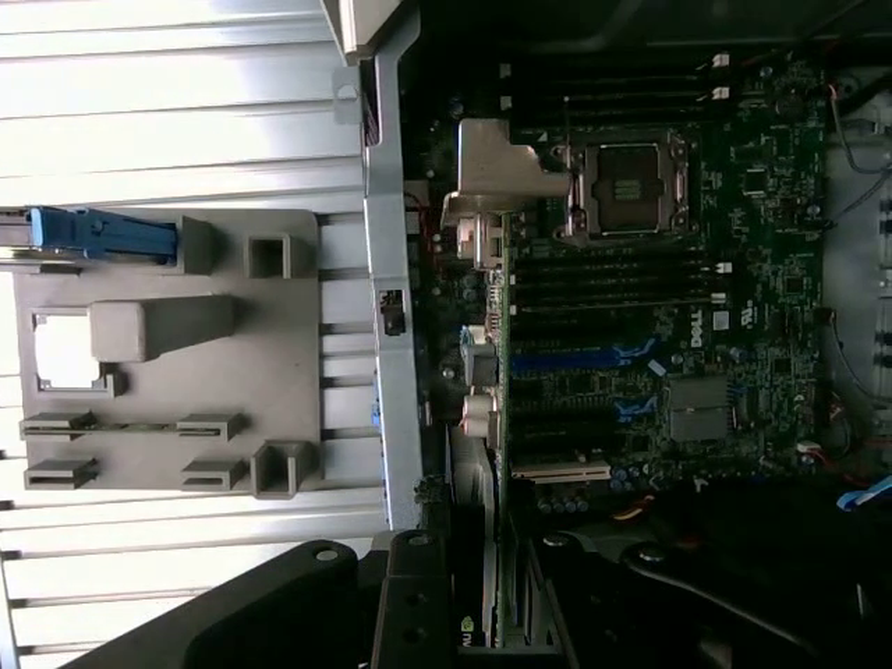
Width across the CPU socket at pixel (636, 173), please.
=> 0.073 metres
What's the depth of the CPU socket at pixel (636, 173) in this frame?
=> 0.375 metres
